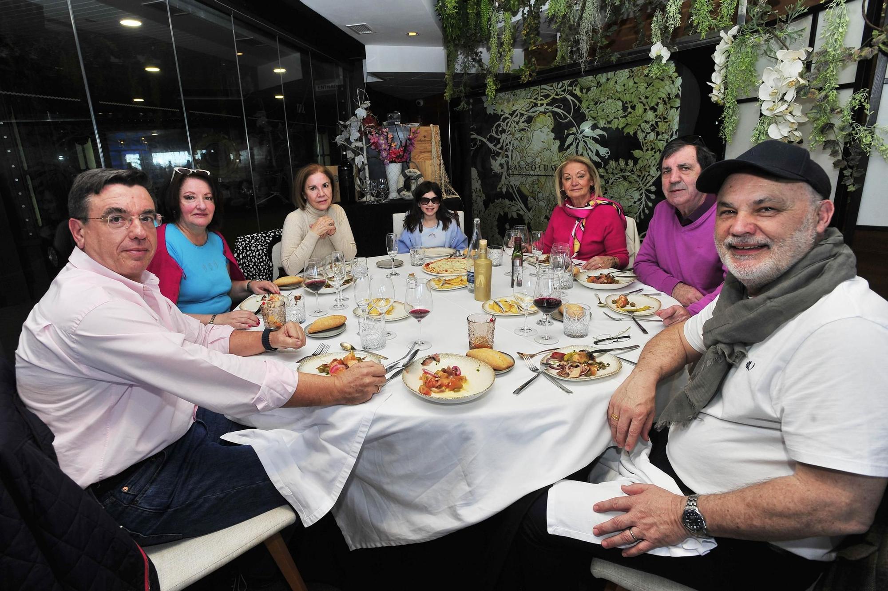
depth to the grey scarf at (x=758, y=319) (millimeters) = 961
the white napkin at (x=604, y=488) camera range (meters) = 1.068
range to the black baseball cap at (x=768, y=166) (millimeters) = 957
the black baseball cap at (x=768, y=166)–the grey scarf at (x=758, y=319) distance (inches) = 10.6
